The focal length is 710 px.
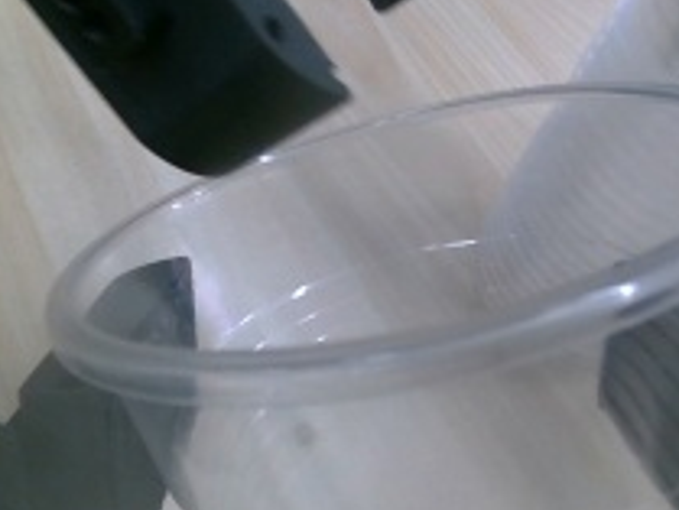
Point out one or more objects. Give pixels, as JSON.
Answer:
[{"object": "single clear cup", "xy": [417, 462]}]

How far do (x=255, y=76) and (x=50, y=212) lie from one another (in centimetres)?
16.8

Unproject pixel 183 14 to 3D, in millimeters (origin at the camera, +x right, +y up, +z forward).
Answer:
(-16, 25, 73)

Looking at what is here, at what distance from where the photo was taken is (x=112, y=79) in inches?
3.21

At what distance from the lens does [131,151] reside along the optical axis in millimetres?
232

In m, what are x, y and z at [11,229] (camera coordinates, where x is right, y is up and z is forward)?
(-0.095, 0.008, 0.205)

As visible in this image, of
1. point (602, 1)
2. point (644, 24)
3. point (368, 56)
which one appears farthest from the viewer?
point (602, 1)

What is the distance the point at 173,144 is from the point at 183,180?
16.4cm

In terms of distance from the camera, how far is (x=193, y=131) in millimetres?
67

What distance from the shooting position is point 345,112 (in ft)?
0.86

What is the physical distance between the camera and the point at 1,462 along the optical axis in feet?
0.22

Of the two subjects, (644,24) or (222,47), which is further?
(644,24)

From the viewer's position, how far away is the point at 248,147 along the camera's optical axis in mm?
69

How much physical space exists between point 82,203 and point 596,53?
151mm

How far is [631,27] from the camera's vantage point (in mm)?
162

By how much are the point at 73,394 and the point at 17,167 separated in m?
0.16

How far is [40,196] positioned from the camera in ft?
0.70

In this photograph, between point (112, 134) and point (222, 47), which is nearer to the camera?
point (222, 47)
